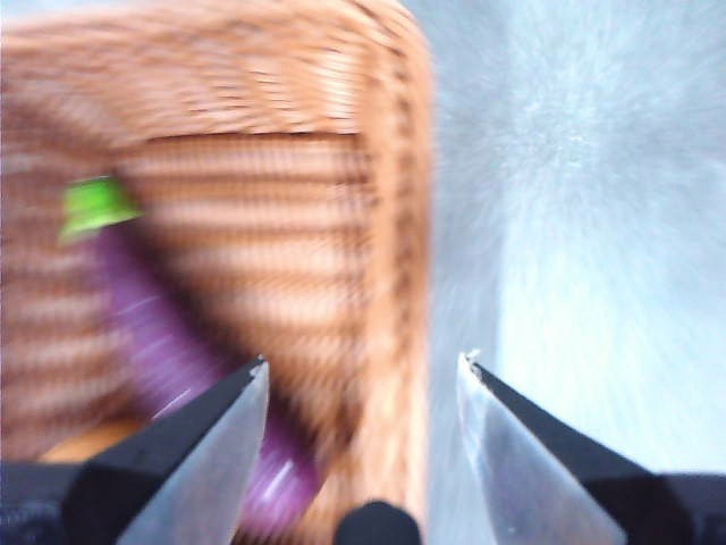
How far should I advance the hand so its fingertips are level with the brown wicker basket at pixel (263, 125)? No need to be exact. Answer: The brown wicker basket at pixel (263, 125) is 11 centimetres ahead.
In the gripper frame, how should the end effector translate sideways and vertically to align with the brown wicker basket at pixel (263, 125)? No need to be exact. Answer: Aligning the claw with the brown wicker basket at pixel (263, 125) in the gripper frame takes 5 centimetres left and 5 centimetres up.
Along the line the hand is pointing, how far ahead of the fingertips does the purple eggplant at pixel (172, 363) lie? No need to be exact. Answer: About 5 centimetres along the axis.
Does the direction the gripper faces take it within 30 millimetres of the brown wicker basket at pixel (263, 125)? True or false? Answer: false
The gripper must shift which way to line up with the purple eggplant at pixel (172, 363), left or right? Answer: Looks like left.
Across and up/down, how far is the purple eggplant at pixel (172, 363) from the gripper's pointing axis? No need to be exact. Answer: The sideways and vertical offset from the gripper's axis to the purple eggplant at pixel (172, 363) is 8 centimetres left and 3 centimetres down.
